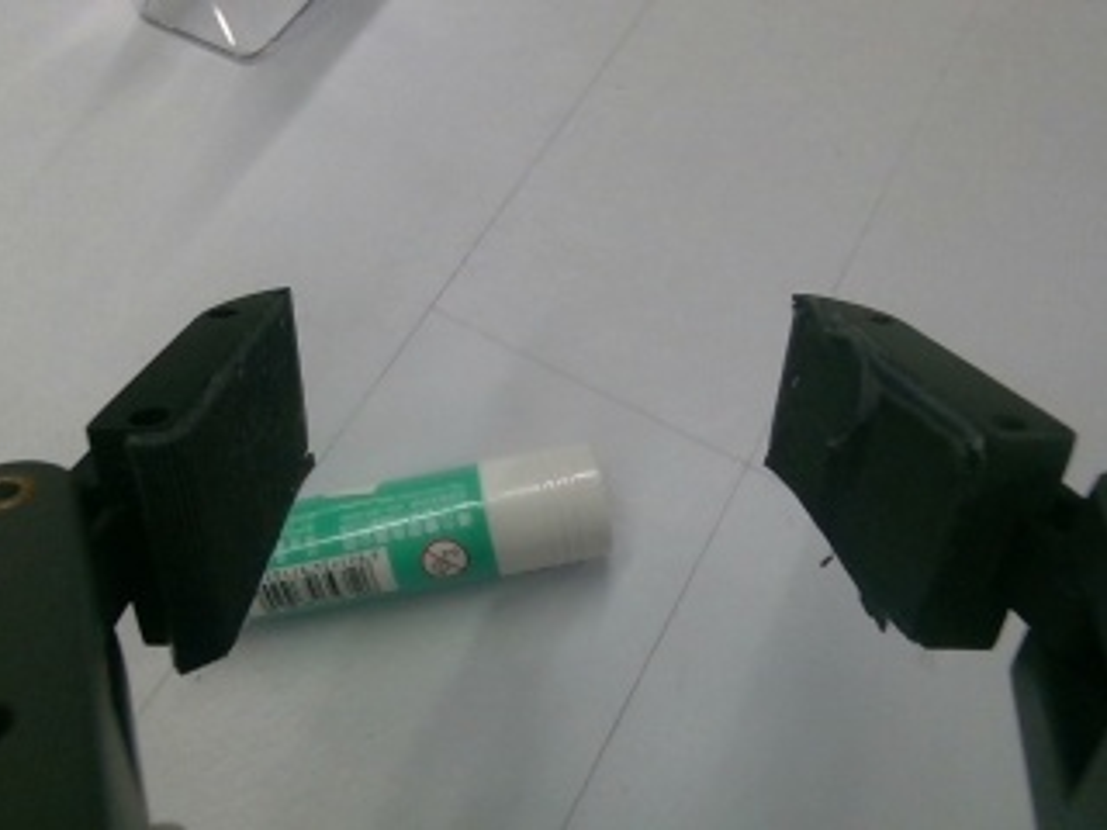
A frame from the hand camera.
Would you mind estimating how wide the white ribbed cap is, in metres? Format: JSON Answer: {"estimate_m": 0.026}
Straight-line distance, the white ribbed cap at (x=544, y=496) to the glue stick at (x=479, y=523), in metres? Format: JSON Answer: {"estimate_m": 0.015}
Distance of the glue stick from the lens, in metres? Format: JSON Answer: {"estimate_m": 0.159}
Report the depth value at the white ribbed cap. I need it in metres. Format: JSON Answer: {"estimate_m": 0.162}
